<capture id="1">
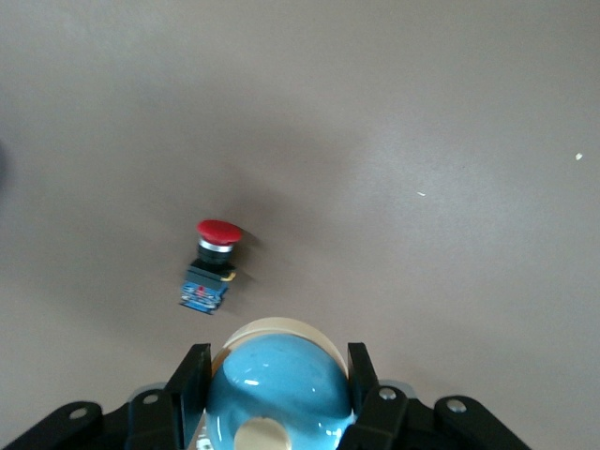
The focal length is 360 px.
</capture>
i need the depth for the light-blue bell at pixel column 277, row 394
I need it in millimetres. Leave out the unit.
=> 129
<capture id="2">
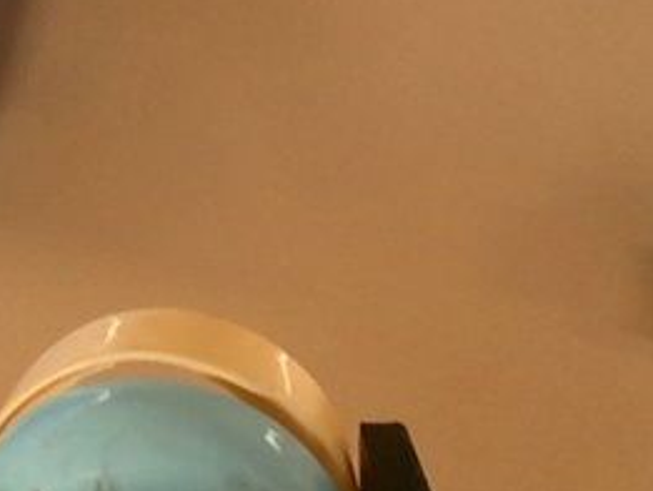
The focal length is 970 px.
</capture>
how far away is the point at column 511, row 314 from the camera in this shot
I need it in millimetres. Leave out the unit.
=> 439
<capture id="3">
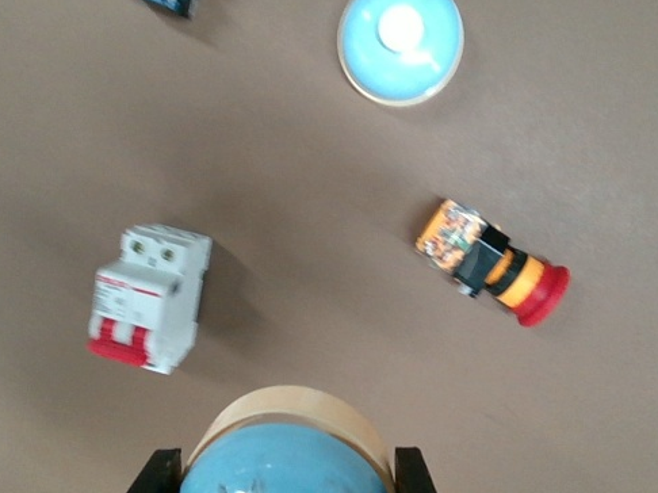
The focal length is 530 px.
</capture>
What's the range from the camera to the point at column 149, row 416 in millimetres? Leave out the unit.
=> 346
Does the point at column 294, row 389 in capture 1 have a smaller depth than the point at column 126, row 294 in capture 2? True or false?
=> True
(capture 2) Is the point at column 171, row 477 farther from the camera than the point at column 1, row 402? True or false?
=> False
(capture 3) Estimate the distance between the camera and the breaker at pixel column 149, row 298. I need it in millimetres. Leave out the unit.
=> 262
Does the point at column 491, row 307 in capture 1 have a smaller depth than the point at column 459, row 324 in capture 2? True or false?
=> True
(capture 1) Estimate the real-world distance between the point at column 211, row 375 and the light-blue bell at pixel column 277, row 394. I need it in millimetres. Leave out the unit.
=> 38
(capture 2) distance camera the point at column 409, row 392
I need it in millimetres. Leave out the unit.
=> 466
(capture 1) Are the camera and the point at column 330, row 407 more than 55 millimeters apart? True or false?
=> True
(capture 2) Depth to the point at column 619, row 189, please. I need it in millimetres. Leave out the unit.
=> 403
